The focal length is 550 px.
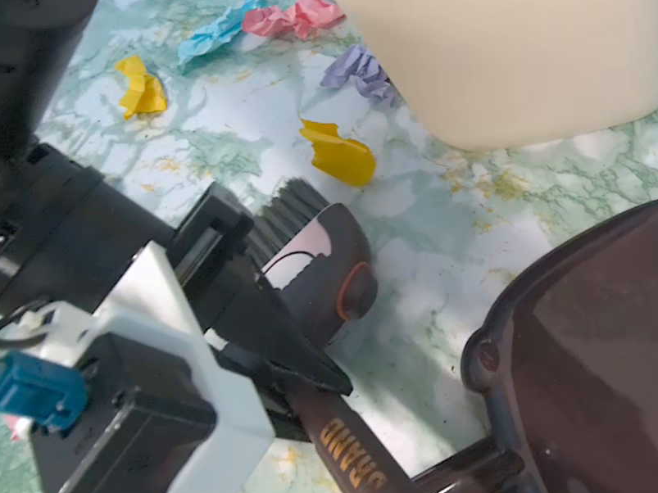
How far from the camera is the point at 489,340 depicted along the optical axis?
0.278 meters

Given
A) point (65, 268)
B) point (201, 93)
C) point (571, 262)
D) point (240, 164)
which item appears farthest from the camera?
point (201, 93)

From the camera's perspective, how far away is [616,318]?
25.2 cm

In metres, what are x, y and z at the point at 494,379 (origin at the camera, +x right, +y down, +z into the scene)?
(0.085, 0.064, 0.270)

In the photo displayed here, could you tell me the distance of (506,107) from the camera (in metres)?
0.294

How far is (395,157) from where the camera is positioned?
380 mm

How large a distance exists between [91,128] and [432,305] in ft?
1.333

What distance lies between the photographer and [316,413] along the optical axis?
25.7 centimetres

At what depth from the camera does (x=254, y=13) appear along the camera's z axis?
1.694ft

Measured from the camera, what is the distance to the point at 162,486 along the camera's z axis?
0.159m

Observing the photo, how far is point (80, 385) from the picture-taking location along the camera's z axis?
157mm

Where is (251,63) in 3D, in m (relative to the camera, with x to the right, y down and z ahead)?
(-0.060, -0.151, 0.515)

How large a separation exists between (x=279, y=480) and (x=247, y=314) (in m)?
0.131

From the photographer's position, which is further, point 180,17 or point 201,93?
point 180,17

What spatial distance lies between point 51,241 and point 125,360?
87 mm

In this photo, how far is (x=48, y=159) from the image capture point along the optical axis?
0.233m

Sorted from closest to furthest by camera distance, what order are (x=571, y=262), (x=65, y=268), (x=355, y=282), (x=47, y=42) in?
(x=47, y=42) < (x=65, y=268) < (x=571, y=262) < (x=355, y=282)

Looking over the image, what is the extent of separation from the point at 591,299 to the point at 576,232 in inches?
1.61

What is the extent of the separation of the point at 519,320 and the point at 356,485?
4.50 inches

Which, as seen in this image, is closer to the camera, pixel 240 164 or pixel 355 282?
pixel 355 282

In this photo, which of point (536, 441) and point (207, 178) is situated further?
point (207, 178)

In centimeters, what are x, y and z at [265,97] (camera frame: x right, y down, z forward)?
(-4.6, -11.6, 48.3)

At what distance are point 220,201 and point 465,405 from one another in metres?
0.155
